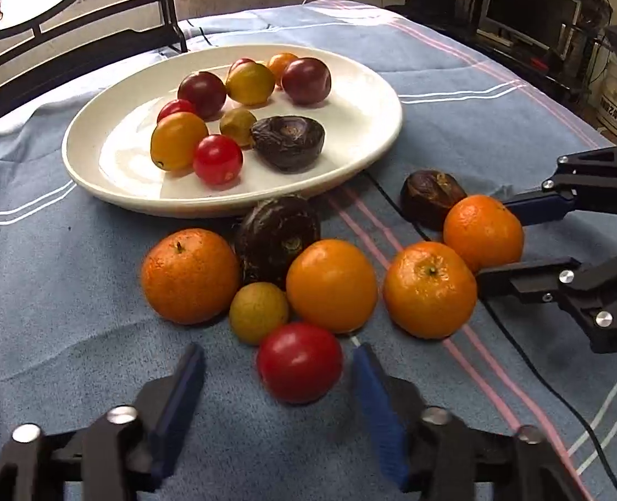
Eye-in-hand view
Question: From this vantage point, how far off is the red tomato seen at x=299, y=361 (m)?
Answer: 0.111 metres.

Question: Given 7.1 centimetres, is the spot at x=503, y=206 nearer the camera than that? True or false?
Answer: False.

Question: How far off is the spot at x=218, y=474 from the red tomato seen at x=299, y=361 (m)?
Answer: 0.055 metres.

